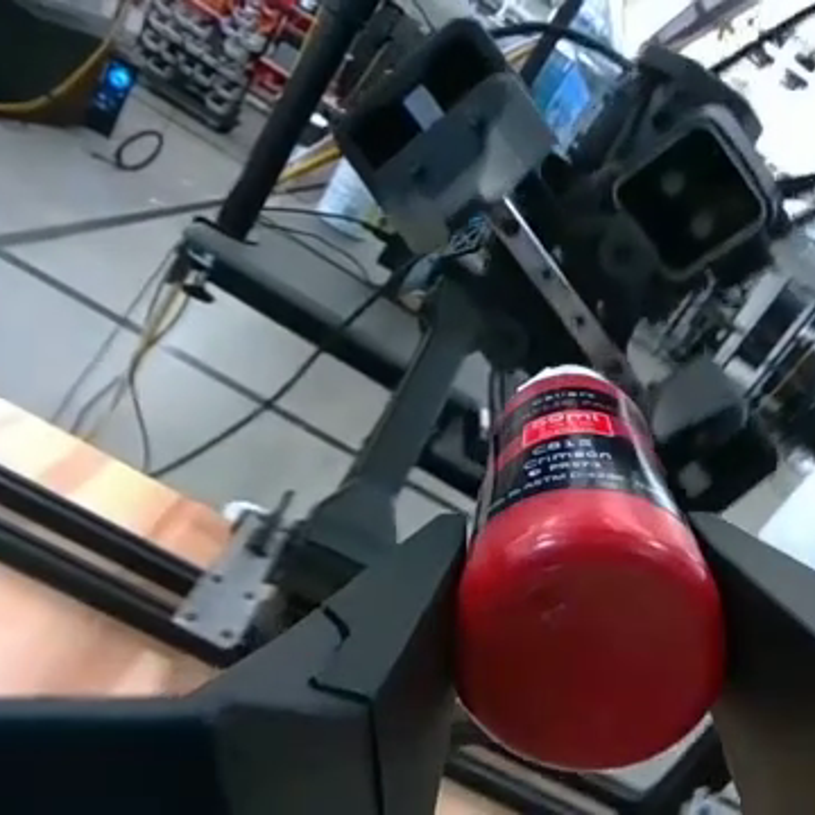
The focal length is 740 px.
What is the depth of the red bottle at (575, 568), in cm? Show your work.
Physical span ~ 2.7 cm
Edges: (465, 568), (707, 568)
Span in the image = 707 - 465 = 242 px
Depth = focal length * physical span / span in the image = 740 * 2.7 / 242 = 8.3 cm
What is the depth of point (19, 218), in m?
2.889
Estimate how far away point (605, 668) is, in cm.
8.2
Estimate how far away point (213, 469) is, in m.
2.263
